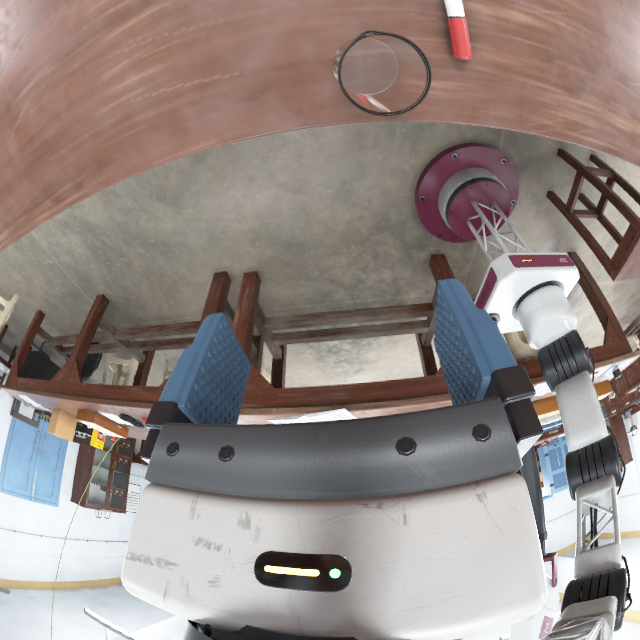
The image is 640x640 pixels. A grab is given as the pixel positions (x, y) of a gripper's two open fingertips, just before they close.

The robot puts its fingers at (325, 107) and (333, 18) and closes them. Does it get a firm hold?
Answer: No

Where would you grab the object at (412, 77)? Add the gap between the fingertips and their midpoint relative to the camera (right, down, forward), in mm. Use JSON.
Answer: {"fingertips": [[356, 115], [400, 29]], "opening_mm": 90, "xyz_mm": [47, -202, 168]}

